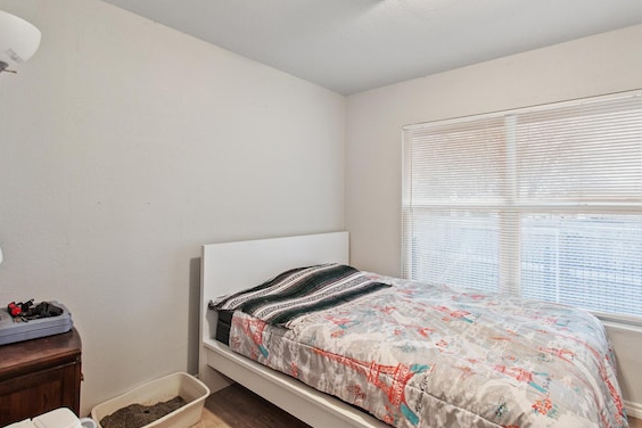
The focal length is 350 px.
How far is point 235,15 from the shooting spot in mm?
2080

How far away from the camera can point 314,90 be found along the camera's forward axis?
10.6 ft

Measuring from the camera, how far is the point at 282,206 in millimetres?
2955

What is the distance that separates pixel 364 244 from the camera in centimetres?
342

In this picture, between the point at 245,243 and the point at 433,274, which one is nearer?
the point at 245,243

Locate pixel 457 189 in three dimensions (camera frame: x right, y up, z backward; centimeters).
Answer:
(113, 20, -288)

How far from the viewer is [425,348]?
4.92 ft

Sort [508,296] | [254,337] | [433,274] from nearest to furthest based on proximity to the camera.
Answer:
[254,337] < [508,296] < [433,274]

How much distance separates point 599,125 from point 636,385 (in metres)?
1.66

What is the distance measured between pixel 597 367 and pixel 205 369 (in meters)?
2.15

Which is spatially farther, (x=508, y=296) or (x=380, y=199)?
(x=380, y=199)

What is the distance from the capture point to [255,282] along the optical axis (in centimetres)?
257

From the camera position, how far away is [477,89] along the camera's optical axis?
2739mm

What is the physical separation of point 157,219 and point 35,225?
0.59 meters

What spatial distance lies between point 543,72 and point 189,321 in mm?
3008

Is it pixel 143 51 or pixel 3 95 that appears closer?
pixel 3 95

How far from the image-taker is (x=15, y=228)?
1.68 m

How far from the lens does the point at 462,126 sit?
2.84 m

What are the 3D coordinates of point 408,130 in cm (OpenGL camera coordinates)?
(79, 75, -315)

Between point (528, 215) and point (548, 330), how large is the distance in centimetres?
108

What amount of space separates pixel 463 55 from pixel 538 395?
7.58 feet

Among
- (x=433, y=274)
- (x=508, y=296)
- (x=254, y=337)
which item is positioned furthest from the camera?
(x=433, y=274)

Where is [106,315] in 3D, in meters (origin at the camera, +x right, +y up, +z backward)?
(-1.22, -0.58, -1.97)
